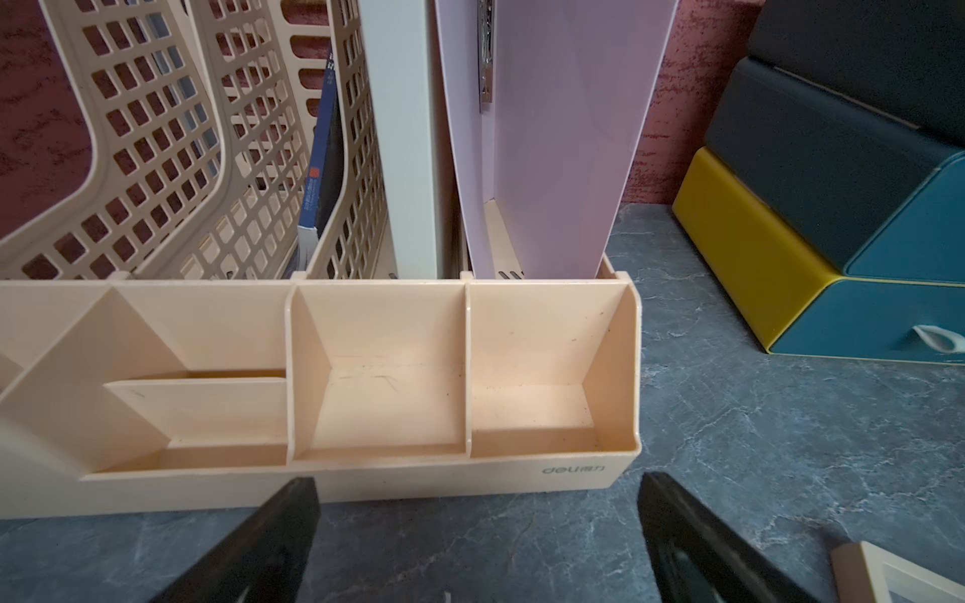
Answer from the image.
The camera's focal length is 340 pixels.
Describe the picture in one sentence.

A cream desk organizer with empty front compartments and a few upright files sits on a dark marbled surface beside stacked teal and yellow boxes, with two black gripper fingers at the bottom edge.

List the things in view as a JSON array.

["cream desk organizer", "perforated dividers", "dark blue book", "pale green upright item", "lilac folder", "teal and yellow boxes", "dark marbled surface", "reddish wall", "black gripper fingers", "cream object at the lower right corner"]

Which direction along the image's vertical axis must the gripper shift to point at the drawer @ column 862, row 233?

up

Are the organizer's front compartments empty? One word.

Yes

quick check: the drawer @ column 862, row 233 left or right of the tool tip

right

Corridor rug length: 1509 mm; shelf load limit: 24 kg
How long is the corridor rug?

1509 mm

